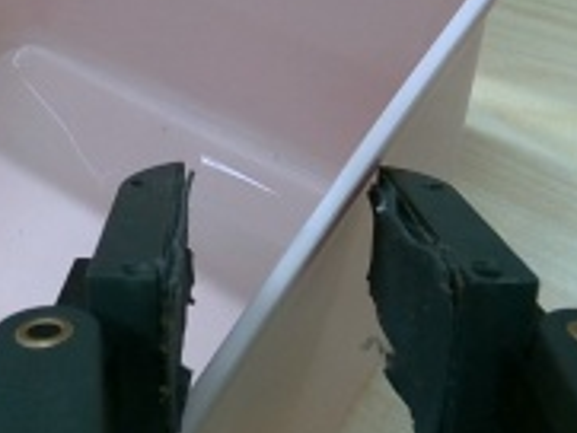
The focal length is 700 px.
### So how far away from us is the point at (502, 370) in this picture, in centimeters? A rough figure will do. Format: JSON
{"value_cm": 8}

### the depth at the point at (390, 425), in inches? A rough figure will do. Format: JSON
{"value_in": 8}

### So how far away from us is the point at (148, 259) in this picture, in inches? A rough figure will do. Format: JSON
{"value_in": 3}

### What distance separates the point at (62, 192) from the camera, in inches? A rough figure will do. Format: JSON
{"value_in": 10}

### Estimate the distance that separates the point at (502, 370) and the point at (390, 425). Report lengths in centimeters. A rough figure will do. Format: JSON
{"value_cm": 14}

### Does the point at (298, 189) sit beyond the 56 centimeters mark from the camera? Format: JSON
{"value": false}

